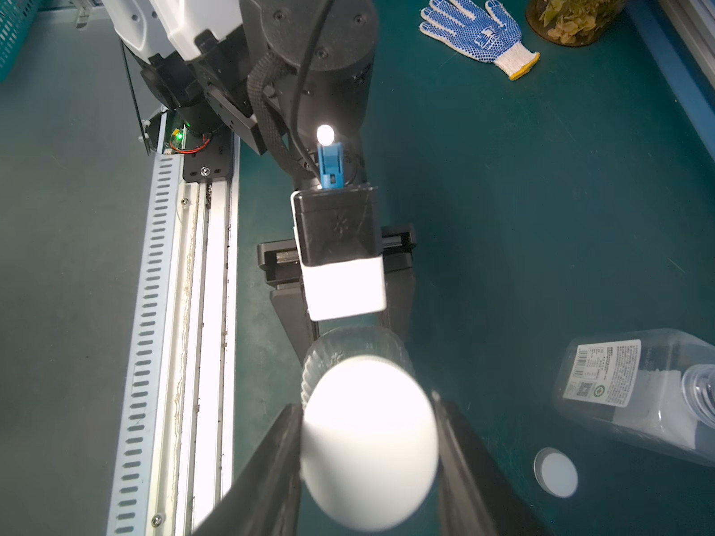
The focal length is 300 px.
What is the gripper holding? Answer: A clear container with a white lid
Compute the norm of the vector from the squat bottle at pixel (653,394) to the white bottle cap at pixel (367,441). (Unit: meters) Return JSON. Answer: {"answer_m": 0.283}
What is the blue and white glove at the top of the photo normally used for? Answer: It is worn to protect the hand and improve grip during work.
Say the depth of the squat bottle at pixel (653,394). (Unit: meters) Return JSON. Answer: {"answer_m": 0.242}
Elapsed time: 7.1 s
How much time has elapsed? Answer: The elapsed time is 7.1 seconds.
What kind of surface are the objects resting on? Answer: A dark green, flat surface
